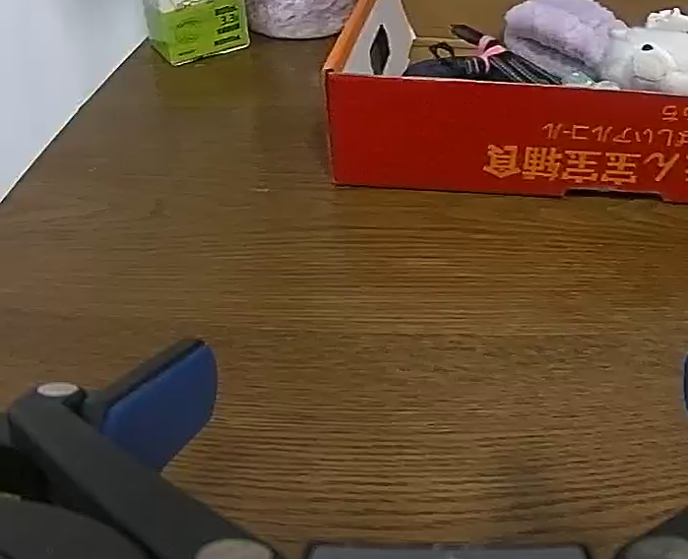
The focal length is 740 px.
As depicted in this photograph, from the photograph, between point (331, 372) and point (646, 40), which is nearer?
point (331, 372)

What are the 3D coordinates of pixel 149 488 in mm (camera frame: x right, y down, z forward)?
(-22, 23, 77)

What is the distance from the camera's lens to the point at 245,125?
0.490 meters

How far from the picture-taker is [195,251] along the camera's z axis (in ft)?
1.254

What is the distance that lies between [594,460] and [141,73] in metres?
0.472

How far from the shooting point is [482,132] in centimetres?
38.0

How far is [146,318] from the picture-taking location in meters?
0.343

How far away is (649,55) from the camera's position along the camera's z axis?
0.391 m

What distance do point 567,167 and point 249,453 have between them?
0.753ft

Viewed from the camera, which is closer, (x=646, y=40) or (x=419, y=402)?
(x=419, y=402)

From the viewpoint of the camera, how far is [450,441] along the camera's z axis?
0.278 meters

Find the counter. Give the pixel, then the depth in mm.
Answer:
(456,295), 344 mm

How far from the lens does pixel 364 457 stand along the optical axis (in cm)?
27.5

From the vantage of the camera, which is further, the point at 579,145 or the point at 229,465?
the point at 579,145

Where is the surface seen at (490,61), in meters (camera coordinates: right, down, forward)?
(0.091, -0.136, 0.439)

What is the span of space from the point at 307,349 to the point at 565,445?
0.386 ft

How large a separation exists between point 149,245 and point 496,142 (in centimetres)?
19.6

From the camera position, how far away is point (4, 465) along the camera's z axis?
92 millimetres

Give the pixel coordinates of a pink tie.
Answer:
(489,43)
